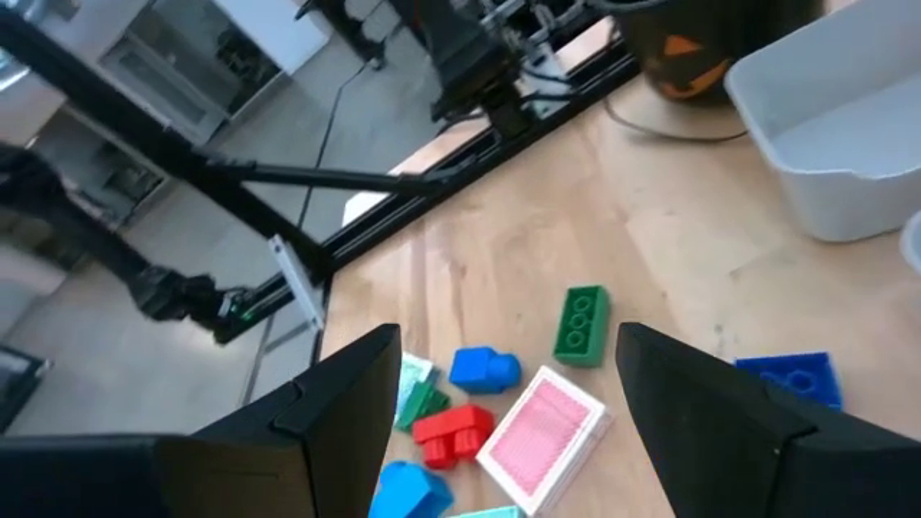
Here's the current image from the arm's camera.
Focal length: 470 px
Tell me the distance from the viewpoint to the blue block located at <484, 369>.
15.4 inches
How much lateral travel brings the tool tip in line with the red block located at <452, 432>?
left by 0.8 inches
Give the lateral move that would center the gripper on the green block located at <580, 337>.
right by 3.2 inches
